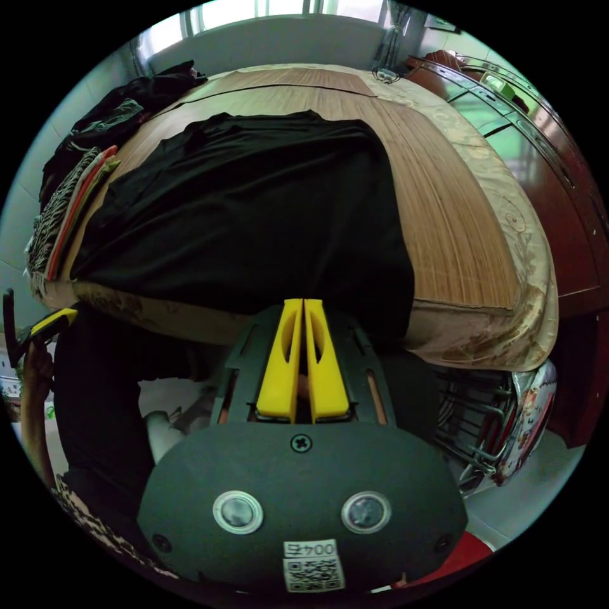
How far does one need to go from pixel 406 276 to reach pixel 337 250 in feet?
0.30

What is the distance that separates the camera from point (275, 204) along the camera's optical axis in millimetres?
219

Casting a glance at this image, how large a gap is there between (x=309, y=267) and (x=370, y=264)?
0.239ft

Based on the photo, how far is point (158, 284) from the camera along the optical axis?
7.65 inches

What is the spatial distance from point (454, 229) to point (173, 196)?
1.695 feet

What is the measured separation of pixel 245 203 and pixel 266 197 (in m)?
0.03

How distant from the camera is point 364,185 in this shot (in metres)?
0.24

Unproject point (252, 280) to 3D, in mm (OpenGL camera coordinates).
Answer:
(-63, 33, -198)

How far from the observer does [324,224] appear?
21.1 cm

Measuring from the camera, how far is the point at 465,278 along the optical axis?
0.23 meters

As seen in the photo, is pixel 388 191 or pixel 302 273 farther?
pixel 388 191

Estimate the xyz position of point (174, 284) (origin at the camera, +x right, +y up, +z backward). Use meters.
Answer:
(-0.177, 0.032, -0.194)

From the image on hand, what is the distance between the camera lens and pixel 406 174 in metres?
0.28

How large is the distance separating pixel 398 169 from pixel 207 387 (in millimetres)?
1151

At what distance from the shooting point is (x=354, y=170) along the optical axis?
0.802 ft

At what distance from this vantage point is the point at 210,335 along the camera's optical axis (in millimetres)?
290

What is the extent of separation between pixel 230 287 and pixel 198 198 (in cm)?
17.7

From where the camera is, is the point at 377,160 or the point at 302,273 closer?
the point at 302,273

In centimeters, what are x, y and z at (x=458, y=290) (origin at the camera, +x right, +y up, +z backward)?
(24.6, 3.0, -22.2)

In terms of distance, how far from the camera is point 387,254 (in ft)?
0.66

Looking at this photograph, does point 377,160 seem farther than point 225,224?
Yes
